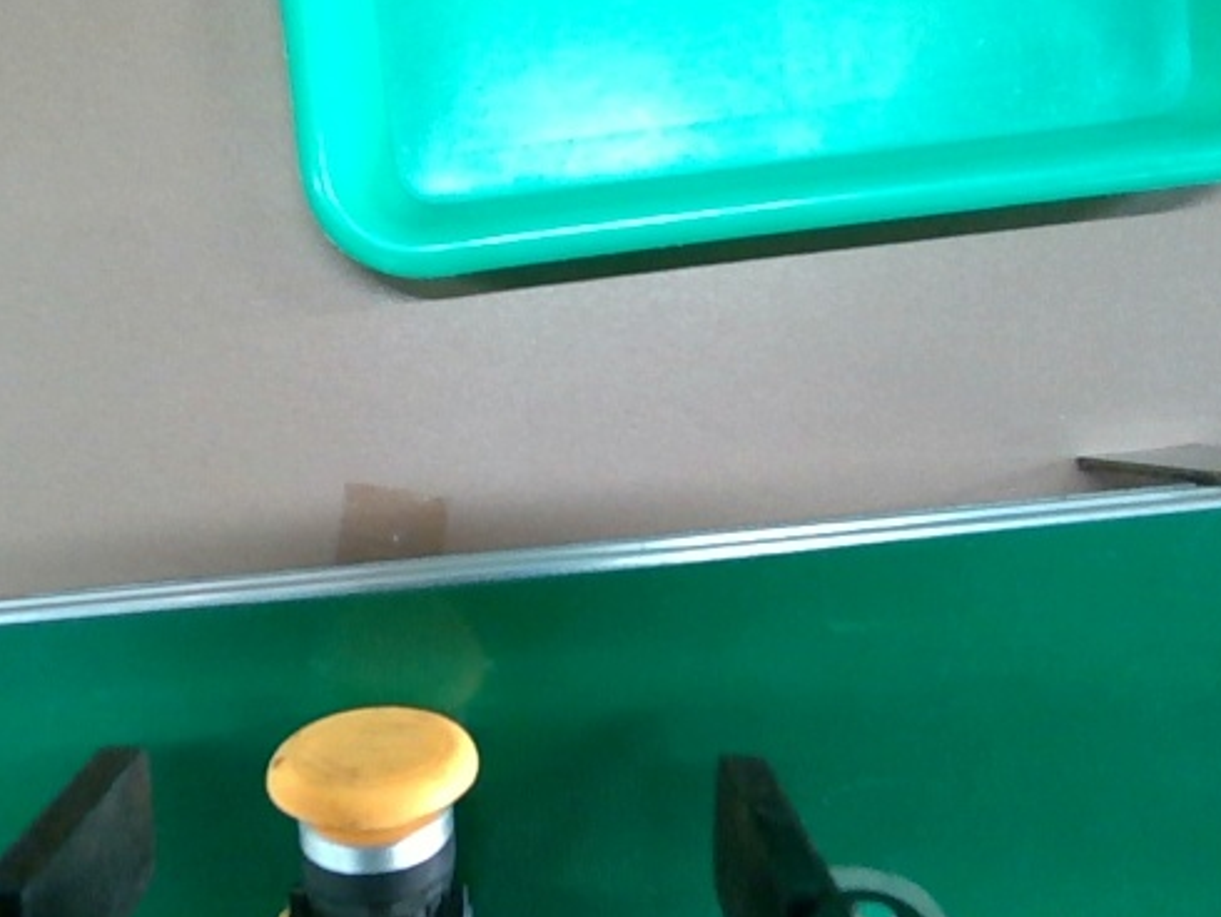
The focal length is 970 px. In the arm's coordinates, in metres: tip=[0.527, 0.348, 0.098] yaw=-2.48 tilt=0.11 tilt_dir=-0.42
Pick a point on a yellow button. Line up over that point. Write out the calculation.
Yellow button: at (367, 773)
Where the gripper would land: (443, 773)
Gap right in the picture ≈ -0.012 m
Gap up in the picture ≈ 0.001 m
Picture right, in the arm's axes = (cos(yaw), sin(yaw)) = (cos(-2.48), sin(-2.48)) = (-0.789, -0.614)
Picture up, in the arm's axes = (-sin(yaw), cos(yaw)) = (0.614, -0.789)
Move = gap right × picture right + gap up × picture up = -0.012 × (-0.789, -0.614) + 0.001 × (0.614, -0.789) = (0.010, 0.007) m
Target = tip + move = (0.527, 0.348) + (0.010, 0.007) = (0.537, 0.355) m
Distance to move = √(0.010² + 0.007²) = 0.012 m
Lined up already (within 0.02 m)? 0.012 < 0.02, so yes
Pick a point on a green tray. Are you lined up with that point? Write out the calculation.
Green tray: at (579, 43)
Where the gripper would land: (443, 773)
Gap right in the picture ≈ 0.029 m
Gap up in the picture ≈ 0.161 m
Picture right, in the arm's axes = (cos(yaw), sin(yaw)) = (cos(-2.48), sin(-2.48)) = (-0.789, -0.614)
Picture up, in the arm's axes = (-sin(yaw), cos(yaw)) = (0.614, -0.789)
Move = gap right × picture right + gap up × picture up = 0.029 × (-0.789, -0.614) + 0.161 × (0.614, -0.789) = (0.076, -0.145) m
Target = tip + move = (0.527, 0.348) + (0.076, -0.145) = (0.603, 0.203) m
Distance to move = √(0.076² + (-0.145)²) = 0.164 m
Lined up (within 0.02 m)? 0.164 ≥ 0.02, so no
